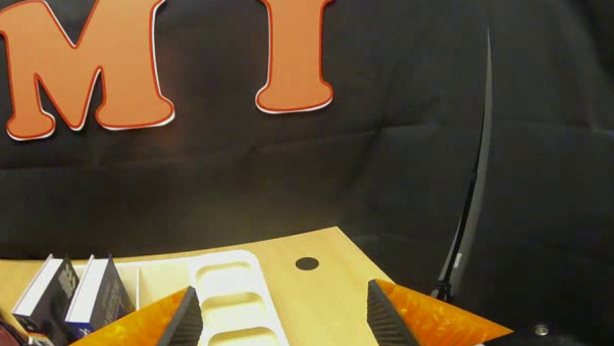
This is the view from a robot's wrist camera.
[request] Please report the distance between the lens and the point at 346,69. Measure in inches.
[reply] I'd estimate 26.1in.
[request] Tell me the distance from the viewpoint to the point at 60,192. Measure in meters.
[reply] Approximately 0.554m.
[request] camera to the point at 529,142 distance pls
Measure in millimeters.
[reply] The camera is 651mm from the point at 529,142.
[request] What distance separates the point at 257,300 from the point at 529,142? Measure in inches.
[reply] I get 27.5in.
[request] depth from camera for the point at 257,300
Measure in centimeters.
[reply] The camera is 41.6cm from the point at 257,300.
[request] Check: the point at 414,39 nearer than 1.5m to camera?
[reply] Yes
